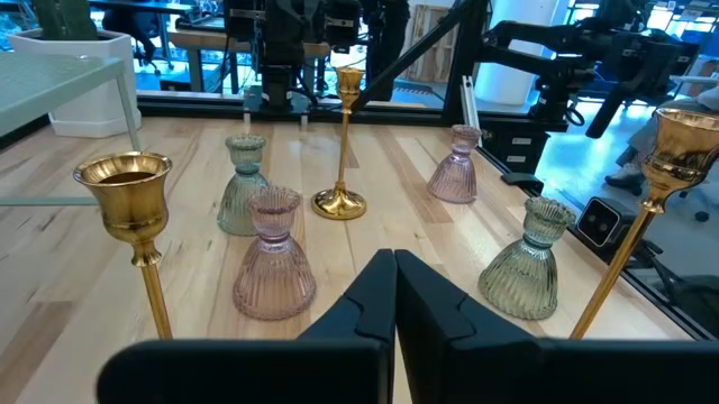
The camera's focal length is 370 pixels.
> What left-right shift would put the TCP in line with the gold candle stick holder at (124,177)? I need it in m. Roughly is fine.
0.11 to the left
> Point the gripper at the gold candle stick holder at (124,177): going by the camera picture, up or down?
up
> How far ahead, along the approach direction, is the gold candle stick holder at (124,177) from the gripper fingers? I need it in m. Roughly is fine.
0.04
